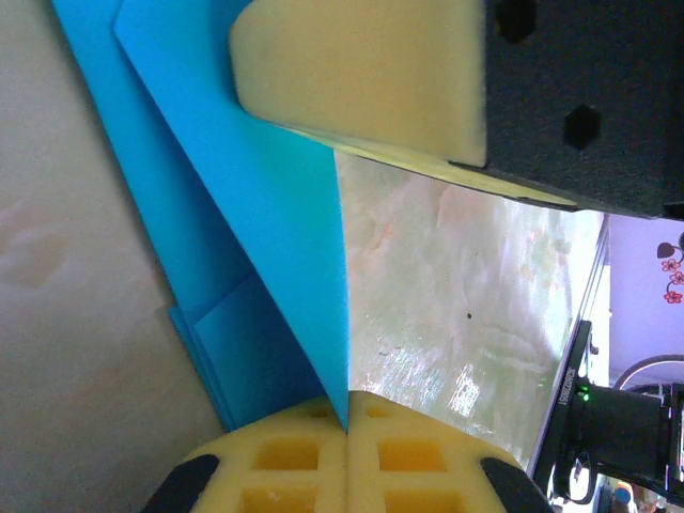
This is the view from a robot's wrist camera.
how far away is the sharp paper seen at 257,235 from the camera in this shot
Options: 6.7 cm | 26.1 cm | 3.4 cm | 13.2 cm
6.7 cm
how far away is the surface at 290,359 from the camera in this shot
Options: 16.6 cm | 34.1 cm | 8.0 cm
8.0 cm
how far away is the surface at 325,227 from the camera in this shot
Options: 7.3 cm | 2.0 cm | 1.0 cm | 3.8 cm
7.3 cm
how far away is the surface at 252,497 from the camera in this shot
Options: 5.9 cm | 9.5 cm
5.9 cm
